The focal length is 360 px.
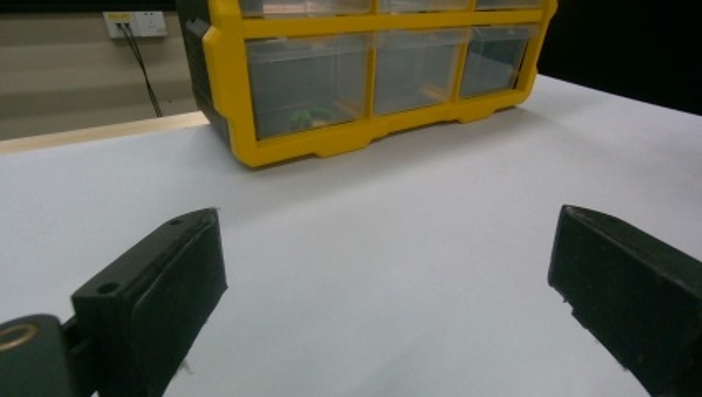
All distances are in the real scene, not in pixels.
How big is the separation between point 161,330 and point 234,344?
0.124 meters

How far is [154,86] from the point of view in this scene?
1.292 metres

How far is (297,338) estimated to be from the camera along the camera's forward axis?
182 mm

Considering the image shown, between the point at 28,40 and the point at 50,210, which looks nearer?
the point at 50,210

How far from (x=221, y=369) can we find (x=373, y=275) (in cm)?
9.7

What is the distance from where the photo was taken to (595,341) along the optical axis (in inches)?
7.51

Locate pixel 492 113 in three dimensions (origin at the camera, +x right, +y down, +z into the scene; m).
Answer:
(0.181, -0.109, 0.460)

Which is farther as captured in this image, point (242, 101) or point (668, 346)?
point (242, 101)

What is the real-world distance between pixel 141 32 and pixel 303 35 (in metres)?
1.194

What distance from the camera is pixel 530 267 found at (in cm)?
23.4

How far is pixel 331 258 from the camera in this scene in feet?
0.756

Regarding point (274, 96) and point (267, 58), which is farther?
point (274, 96)

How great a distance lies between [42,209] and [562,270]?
321 mm

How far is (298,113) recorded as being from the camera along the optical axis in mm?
318

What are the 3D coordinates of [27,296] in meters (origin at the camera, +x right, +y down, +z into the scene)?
(-0.176, 0.054, 0.194)

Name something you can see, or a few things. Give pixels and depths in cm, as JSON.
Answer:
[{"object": "wall socket", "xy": [134, 23], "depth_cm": 116.1}]

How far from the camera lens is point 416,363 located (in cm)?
17.5

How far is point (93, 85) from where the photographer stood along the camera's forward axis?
47.37 inches
